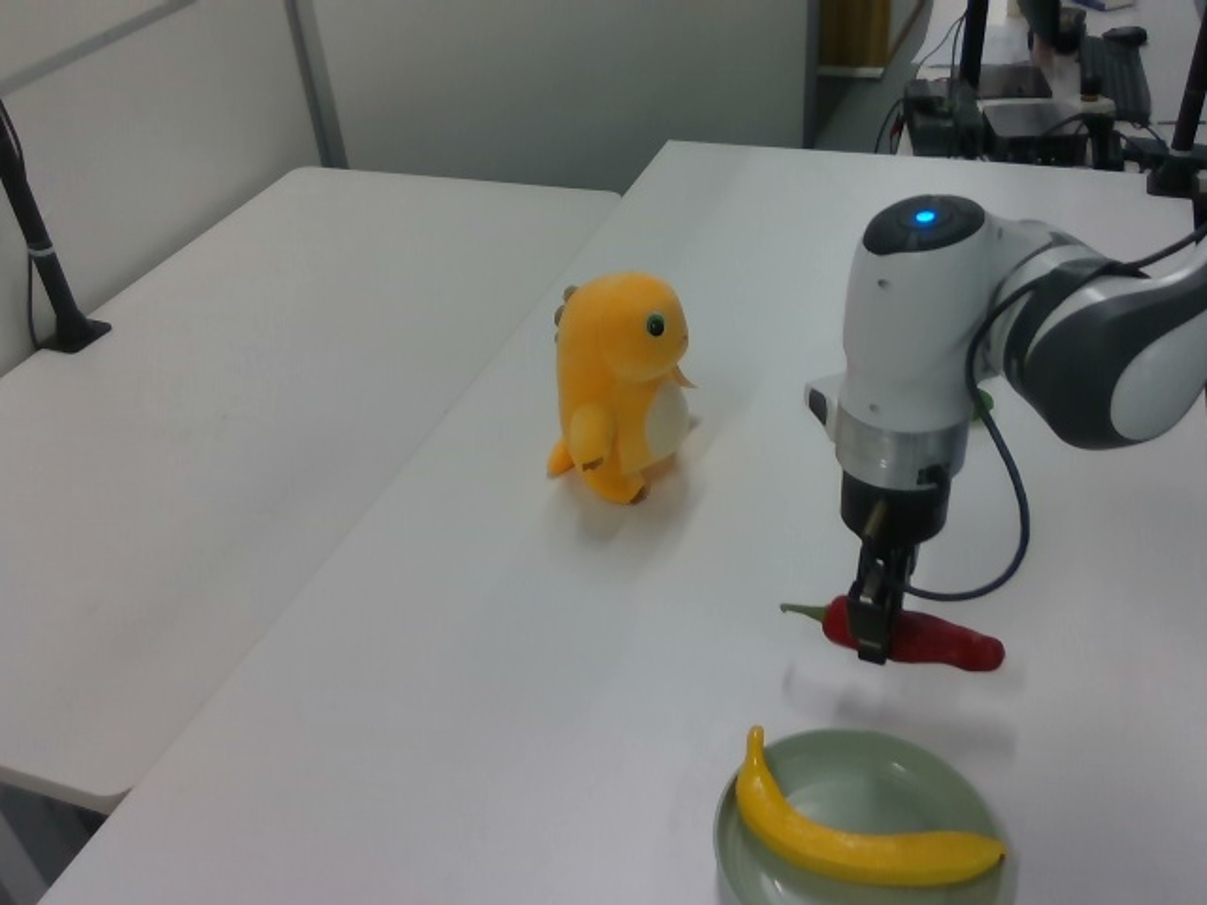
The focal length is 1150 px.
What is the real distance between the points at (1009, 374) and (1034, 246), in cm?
8.1
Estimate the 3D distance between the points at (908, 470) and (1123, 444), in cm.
13.2
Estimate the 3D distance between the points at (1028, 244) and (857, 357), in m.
0.125
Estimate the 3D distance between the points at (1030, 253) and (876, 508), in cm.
19.4
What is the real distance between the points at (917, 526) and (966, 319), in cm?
16.2
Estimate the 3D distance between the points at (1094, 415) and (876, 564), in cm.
20.4
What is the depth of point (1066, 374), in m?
0.659
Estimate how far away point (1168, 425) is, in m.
0.668
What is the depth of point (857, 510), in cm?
79.9
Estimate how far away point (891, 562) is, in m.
0.808
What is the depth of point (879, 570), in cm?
81.3
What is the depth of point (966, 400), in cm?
74.1
